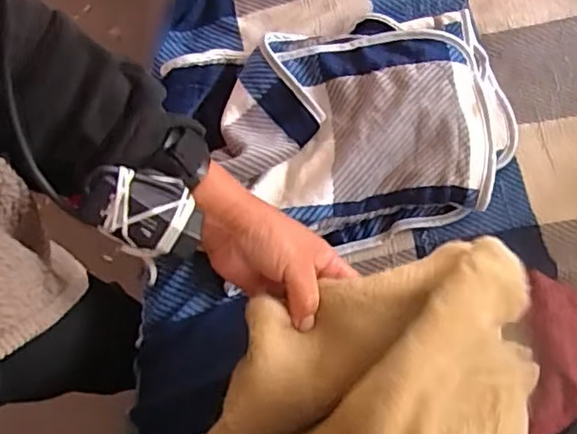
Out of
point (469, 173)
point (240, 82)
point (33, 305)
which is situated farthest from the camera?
point (240, 82)

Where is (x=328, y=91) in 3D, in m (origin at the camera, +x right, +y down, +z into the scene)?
(0.050, -0.155, 0.743)

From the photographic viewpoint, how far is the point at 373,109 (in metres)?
0.704

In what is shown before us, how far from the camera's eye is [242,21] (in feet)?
2.766

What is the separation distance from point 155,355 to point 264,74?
341 millimetres

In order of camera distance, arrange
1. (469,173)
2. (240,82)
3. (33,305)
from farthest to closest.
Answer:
1. (240,82)
2. (469,173)
3. (33,305)

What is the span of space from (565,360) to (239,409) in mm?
352

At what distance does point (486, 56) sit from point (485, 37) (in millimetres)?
43

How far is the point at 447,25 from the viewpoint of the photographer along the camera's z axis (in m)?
0.752

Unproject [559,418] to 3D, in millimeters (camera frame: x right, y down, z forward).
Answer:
(267, 195, 608)

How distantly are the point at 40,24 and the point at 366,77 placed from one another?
441 mm

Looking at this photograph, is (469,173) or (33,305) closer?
(33,305)

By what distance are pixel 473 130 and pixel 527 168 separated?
96 mm

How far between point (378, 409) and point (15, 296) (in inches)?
8.15

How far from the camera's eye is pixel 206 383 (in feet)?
2.219

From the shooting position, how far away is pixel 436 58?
721 millimetres

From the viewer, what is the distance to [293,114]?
28.28 inches

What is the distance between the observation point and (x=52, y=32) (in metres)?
0.361

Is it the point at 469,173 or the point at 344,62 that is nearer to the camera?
the point at 469,173

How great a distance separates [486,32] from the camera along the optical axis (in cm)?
78.2

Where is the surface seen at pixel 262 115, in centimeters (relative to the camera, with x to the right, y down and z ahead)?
(-3.0, -12.2, 72.6)

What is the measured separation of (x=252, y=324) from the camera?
422mm
